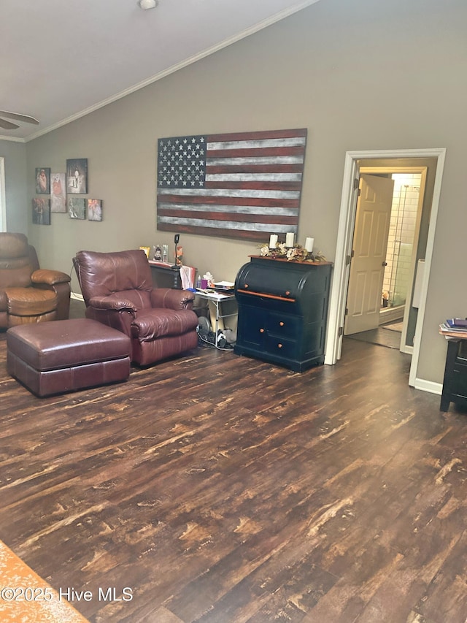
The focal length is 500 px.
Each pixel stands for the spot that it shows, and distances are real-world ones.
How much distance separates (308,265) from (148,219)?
102 inches

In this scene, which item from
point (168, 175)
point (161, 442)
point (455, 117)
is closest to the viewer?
point (161, 442)

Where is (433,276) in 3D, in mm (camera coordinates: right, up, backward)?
(1641, 287, -4105)

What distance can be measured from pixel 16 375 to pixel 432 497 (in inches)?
122

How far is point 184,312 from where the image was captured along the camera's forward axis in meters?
4.77

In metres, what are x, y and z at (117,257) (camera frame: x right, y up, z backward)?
(-1.15, 0.53, -4.94)

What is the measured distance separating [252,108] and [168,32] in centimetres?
107

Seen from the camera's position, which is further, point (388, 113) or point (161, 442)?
point (388, 113)

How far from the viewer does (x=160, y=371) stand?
4441mm

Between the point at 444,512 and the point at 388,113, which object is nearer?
the point at 444,512

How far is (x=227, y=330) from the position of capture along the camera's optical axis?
5.35 metres

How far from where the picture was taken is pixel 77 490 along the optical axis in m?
2.54

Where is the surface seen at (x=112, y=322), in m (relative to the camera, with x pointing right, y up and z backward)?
(-1.06, -0.10, -4.42)

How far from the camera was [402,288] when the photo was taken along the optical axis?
7.41 m

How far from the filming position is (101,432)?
3207 millimetres

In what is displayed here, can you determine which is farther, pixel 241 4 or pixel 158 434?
pixel 241 4

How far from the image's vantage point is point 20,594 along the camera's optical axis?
1373mm

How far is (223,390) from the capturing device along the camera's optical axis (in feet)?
13.3

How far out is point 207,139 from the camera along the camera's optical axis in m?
5.47

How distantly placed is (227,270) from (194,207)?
84cm

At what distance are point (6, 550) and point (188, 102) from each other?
5109 millimetres

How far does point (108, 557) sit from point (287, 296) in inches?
112

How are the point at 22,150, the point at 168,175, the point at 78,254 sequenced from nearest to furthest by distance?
1. the point at 78,254
2. the point at 168,175
3. the point at 22,150
